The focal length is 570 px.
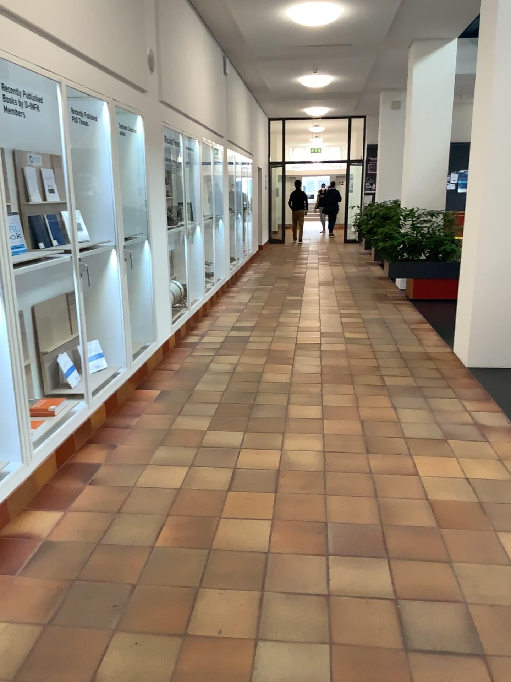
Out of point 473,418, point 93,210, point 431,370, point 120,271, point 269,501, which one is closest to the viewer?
point 269,501

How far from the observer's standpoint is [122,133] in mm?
4523

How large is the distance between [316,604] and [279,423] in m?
1.75

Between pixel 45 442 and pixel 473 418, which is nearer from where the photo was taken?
pixel 45 442

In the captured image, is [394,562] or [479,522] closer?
[394,562]

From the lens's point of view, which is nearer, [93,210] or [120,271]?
[93,210]

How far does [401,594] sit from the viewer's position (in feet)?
7.07

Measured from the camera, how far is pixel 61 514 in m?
2.73

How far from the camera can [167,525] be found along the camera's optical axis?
8.65ft

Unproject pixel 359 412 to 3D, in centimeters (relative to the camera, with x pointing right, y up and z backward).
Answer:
(73, -55, -394)

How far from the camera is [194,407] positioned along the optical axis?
411 centimetres

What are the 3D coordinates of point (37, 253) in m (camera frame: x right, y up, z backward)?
(-1.22, 0.45, -3.19)

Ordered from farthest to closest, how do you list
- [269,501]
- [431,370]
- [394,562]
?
[431,370], [269,501], [394,562]

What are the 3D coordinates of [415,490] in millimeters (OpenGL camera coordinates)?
(826, -804, -2904)

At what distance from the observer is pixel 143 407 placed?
409 centimetres

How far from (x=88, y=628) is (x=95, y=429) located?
5.81 ft

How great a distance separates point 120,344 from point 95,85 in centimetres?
189

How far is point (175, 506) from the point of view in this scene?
2797mm

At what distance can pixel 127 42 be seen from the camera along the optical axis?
422cm

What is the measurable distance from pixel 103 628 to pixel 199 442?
158 centimetres

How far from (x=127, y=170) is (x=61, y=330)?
1584 millimetres

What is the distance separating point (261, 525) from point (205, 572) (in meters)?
0.41

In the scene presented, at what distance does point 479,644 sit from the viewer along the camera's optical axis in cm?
192
